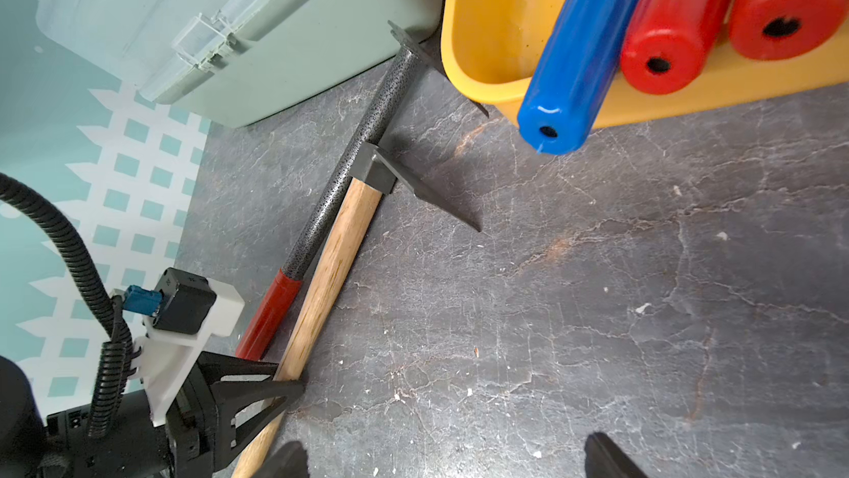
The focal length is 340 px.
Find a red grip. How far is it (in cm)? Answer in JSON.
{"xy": [676, 23], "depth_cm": 10.0}
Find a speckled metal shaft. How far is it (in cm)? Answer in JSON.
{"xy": [407, 66], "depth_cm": 30.0}
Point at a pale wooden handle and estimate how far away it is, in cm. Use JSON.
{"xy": [363, 198], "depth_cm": 29.7}
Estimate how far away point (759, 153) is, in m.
0.163
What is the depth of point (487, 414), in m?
0.218
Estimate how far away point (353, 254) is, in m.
0.314
